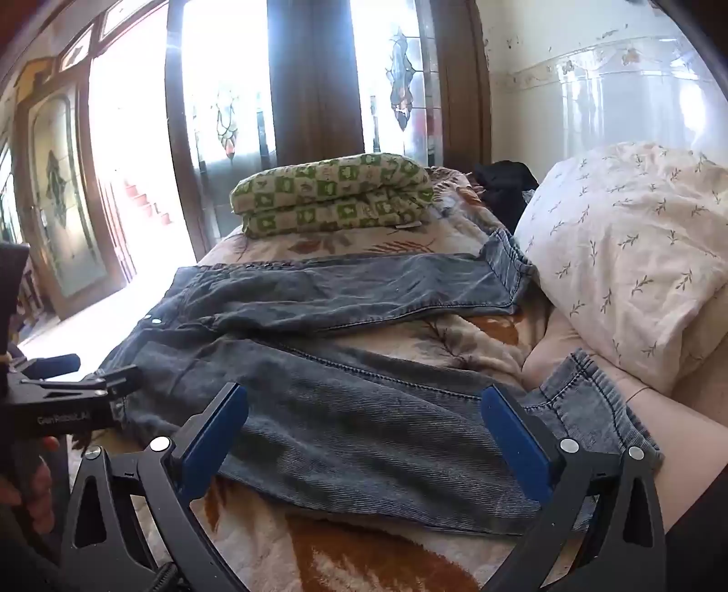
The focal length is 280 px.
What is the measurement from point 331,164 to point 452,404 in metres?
0.53

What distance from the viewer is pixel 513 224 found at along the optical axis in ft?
1.61

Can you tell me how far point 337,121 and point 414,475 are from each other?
1.29 meters

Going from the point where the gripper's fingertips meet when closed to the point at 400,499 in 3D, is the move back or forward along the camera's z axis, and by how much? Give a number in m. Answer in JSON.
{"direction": "forward", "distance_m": 0.026}

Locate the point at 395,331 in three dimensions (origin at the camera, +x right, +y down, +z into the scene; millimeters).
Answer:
(39, 33, 326)

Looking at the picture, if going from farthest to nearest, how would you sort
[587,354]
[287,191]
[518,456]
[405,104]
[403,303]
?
[405,104] → [287,191] → [403,303] → [587,354] → [518,456]

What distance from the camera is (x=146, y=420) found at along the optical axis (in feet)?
0.61

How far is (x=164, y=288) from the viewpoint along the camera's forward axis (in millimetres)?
1462

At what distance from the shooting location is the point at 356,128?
1067 mm

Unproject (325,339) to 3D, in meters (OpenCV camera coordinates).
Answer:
(-0.041, 0.041, 0.316)

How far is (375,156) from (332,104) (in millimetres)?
726

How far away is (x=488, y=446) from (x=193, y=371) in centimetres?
27.3

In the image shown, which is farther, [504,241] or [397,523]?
[504,241]

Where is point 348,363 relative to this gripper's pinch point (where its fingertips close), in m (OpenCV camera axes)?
(-0.015, 0.025, 0.154)

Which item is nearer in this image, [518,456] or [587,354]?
[518,456]

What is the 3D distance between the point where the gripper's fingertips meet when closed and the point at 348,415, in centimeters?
9.8

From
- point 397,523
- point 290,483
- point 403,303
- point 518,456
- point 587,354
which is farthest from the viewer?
point 403,303

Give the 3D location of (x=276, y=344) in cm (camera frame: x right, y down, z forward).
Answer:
(-9.5, 4.5, 30.2)

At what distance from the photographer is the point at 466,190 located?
2.071ft

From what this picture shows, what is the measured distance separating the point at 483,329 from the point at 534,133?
1132 millimetres

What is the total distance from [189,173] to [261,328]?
1417mm

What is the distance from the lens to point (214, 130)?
1090 mm

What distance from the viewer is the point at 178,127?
3.416 feet

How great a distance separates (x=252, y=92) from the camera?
98.8 cm

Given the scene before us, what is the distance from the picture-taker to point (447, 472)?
0.16 metres

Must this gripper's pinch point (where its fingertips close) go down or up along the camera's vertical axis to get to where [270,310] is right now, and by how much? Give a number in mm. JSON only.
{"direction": "up", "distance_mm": 28}

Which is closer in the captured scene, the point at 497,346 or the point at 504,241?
the point at 497,346
